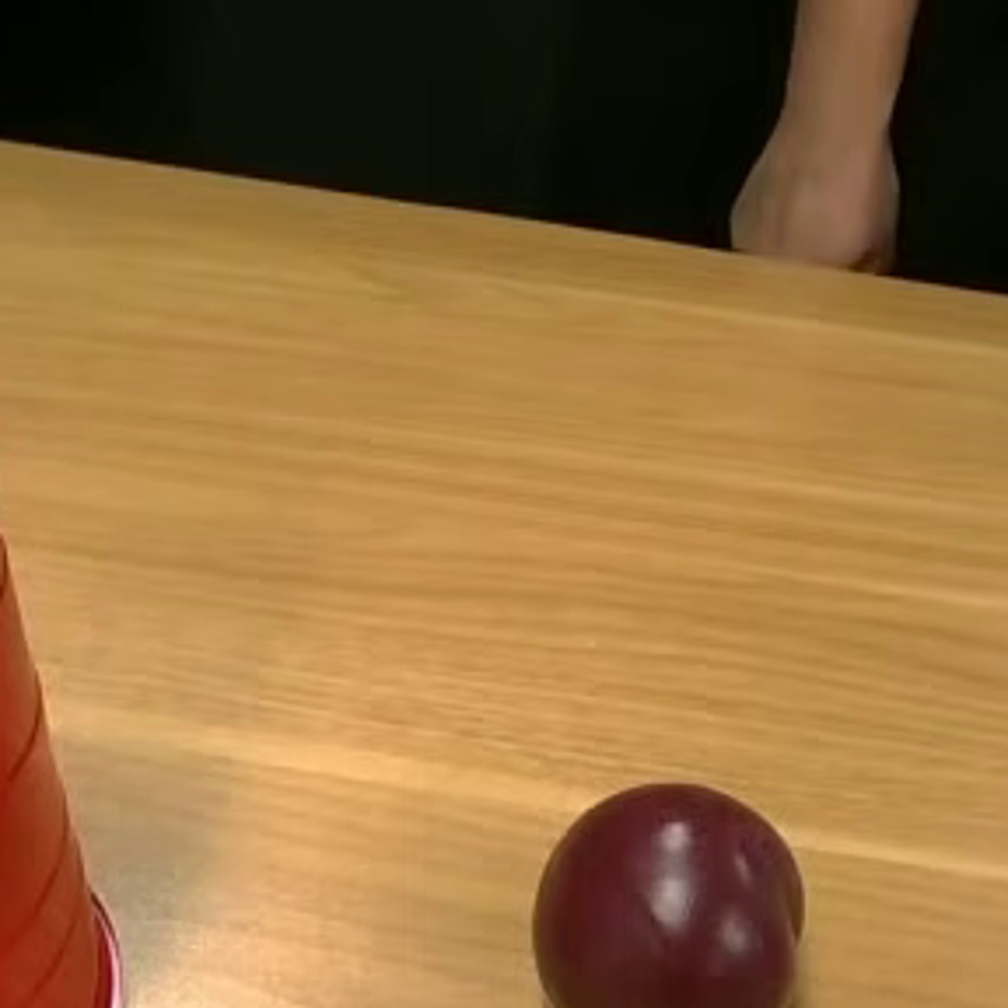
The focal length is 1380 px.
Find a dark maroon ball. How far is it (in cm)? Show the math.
Position in the image: (666, 925)
Edges: (533, 914), (797, 950)
Size in the image = sqrt((797 - 533)^2 + (950 - 914)^2) = 266 px
True size ≈ 4.8 cm
Depth = focal length * true size / size in the image = 1380 * 4.8 / 266 = 24.9 cm
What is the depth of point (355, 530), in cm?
39.8
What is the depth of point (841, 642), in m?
0.379
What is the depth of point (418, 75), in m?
0.656
